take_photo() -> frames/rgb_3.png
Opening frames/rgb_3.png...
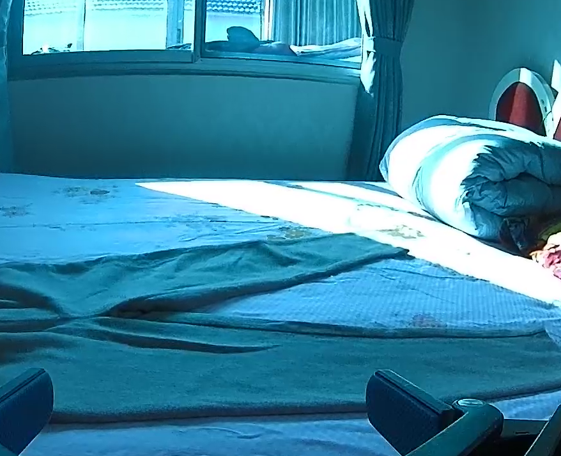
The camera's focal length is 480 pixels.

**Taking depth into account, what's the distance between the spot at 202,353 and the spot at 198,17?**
roughly 1799 mm

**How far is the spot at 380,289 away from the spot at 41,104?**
The distance is about 1670 mm.

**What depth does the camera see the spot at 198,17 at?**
1951 mm, roughly.

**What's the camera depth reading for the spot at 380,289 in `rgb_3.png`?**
The depth is 771 mm.

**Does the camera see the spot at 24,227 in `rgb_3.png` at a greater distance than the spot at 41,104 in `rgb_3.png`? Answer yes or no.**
no

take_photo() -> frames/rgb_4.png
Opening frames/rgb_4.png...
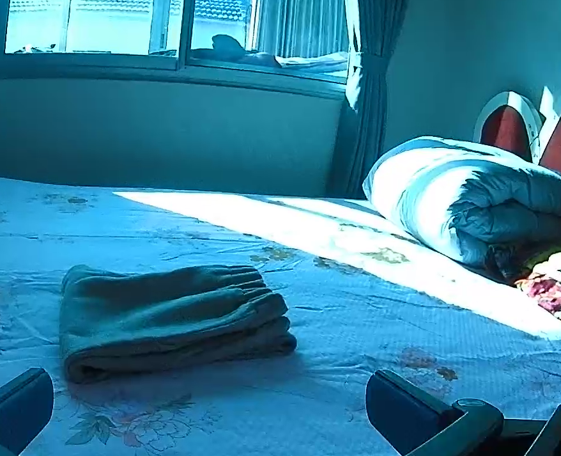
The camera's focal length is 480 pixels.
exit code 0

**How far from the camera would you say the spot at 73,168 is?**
That's 1827 mm.

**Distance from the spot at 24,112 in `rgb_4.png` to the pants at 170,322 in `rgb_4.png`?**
About 1578 mm, straight-line.

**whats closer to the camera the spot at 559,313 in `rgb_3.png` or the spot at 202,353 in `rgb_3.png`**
The spot at 202,353 in `rgb_3.png` is in front.

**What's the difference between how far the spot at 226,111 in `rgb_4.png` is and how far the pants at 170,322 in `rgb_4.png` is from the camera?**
Around 1430 mm deeper.

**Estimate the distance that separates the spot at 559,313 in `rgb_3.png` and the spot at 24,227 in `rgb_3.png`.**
roughly 1094 mm

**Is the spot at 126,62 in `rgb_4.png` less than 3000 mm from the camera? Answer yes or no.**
yes

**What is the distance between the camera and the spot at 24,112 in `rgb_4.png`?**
Depth: 1726 mm.

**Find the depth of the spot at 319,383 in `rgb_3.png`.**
The spot at 319,383 in `rgb_3.png` sits about 494 mm away.

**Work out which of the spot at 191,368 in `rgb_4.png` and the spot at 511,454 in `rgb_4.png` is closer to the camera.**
It looks like the spot at 511,454 in `rgb_4.png` is nearer.

